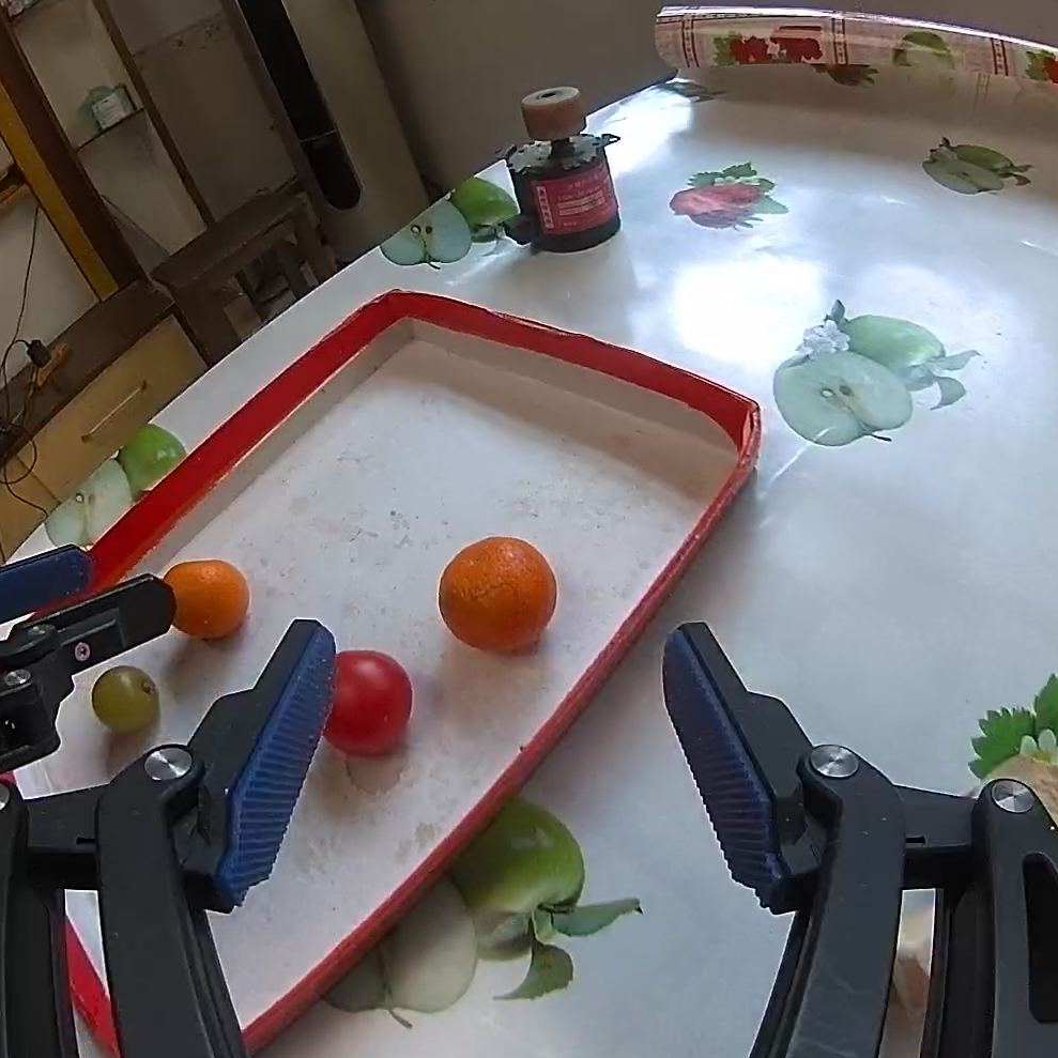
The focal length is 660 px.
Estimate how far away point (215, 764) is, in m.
0.077
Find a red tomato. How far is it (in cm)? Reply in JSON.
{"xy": [373, 689], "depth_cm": 18.3}
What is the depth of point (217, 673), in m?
0.231
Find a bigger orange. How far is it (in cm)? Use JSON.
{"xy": [499, 583], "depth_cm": 19.3}
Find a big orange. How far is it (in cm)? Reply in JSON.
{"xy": [213, 597], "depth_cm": 22.6}
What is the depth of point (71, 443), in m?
1.478
